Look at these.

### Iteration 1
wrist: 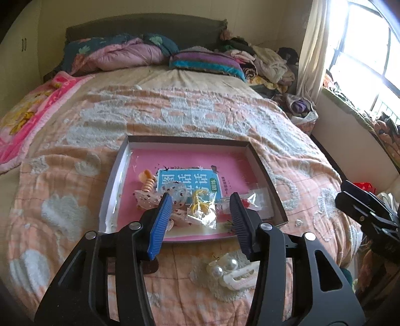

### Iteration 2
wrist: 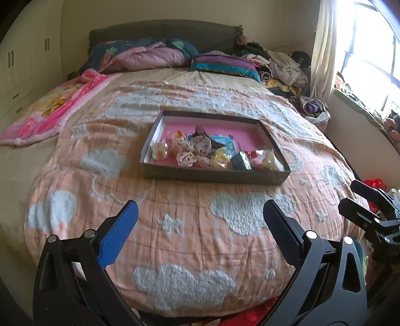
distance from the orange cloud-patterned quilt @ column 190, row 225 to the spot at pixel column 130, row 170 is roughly 159 millimeters
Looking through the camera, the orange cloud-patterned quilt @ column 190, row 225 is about 227 millimeters away.
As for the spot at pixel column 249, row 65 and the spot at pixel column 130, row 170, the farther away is the spot at pixel column 249, row 65.
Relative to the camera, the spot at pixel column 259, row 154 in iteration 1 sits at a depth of 402 millimeters.
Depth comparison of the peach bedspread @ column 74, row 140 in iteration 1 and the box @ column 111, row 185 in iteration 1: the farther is the peach bedspread.
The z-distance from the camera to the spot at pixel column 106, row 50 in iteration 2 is 879 millimeters.
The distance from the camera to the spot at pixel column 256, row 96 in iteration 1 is 826 millimeters.
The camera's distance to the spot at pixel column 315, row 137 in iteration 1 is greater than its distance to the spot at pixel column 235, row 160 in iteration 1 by 1099 millimeters.
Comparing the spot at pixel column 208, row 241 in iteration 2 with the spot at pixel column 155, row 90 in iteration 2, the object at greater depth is the spot at pixel column 155, row 90 in iteration 2.
